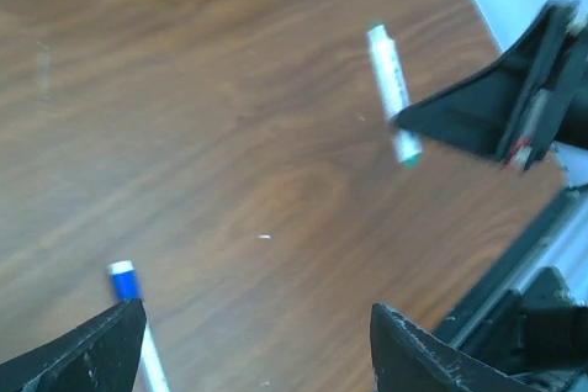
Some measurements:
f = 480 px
Left/right direction to push the sharply focused white-barrelled marker pen near <385, 59> to the white pen near <121, 271>: left.
Vertical direction in the photo, the white pen near <121, 271> to the sharply focused white-barrelled marker pen near <385, 59>: up.
